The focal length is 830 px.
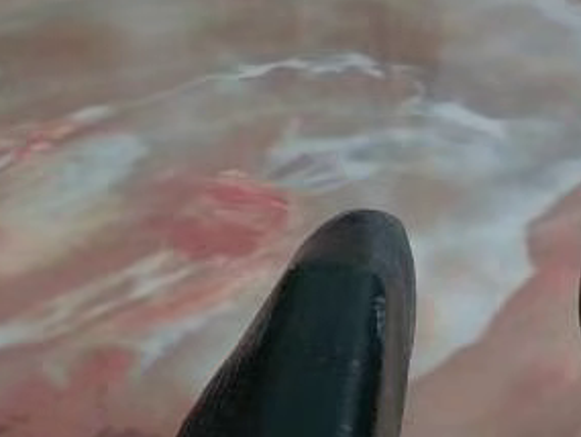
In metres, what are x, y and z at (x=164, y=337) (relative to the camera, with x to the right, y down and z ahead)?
(-0.029, 0.029, 0.208)

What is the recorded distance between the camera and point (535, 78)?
31.4cm

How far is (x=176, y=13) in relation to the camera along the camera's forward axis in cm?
40.0

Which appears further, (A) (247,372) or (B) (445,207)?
(B) (445,207)

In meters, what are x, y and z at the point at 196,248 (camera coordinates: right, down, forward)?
(-0.025, 0.008, 0.239)

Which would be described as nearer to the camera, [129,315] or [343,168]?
[129,315]

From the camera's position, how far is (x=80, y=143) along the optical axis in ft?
0.970

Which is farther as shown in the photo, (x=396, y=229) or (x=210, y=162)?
(x=210, y=162)

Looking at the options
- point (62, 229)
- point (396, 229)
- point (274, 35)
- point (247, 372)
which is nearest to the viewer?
point (247, 372)

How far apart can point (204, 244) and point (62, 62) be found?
0.155m

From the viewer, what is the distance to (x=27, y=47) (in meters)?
0.373

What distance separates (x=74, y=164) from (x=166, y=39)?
10.9cm

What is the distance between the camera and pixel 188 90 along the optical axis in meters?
0.326

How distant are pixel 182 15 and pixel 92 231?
178 millimetres

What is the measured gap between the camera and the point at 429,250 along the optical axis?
0.227 metres

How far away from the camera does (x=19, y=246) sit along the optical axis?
0.247 meters

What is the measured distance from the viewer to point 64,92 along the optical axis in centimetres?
33.2

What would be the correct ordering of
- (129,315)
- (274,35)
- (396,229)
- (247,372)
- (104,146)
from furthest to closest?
(274,35)
(104,146)
(129,315)
(396,229)
(247,372)

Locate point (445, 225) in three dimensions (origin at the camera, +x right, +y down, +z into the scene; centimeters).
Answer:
(4.5, 0.2, 23.6)

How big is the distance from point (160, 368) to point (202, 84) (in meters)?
0.155

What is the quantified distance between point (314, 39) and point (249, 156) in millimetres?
102

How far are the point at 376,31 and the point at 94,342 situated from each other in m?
0.210

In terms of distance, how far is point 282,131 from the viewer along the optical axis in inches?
11.47
